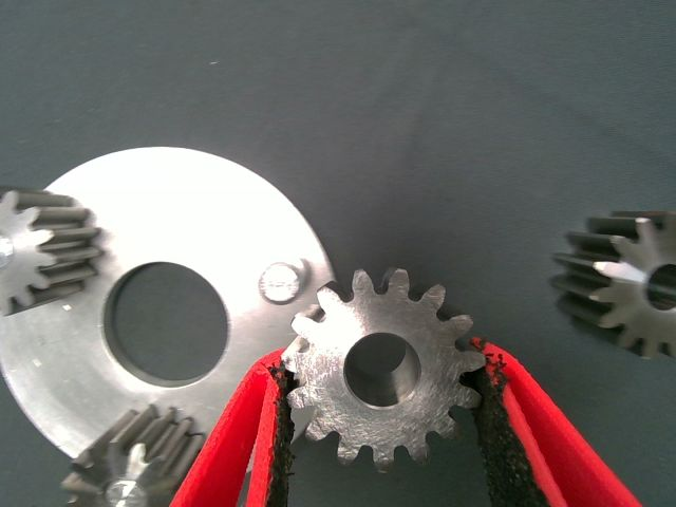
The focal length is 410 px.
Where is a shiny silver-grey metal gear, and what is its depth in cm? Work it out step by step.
Position in the image: (386, 409)
Edges: (313, 309), (456, 431)
Span in pixels = √((456 - 313)² + (431 - 309)²) = 188 px
Actual span ≈ 3.8 cm
Depth = focal length · actual span / span in pixels = 410 · 3.8 / 188 = 8.3 cm
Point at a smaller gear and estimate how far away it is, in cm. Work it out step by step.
Position in the image: (48, 250)
Edges: (50, 193), (50, 300)
Span in pixels = 300 - 193 = 107 px
Actual span ≈ 3.9 cm
Depth = focal length · actual span / span in pixels = 410 · 3.9 / 107 = 14.9 cm
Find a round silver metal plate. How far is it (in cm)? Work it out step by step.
Position in the image: (188, 208)
Edges: (30, 417), (252, 173)
Span in pixels = √((252 - 30)² + (417 - 173)²) = 330 px
Actual span ≈ 13.8 cm
Depth = focal length · actual span / span in pixels = 410 · 13.8 / 330 = 17.1 cm
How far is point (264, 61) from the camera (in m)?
0.159
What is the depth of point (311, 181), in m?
0.163
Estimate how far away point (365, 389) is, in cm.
8.7
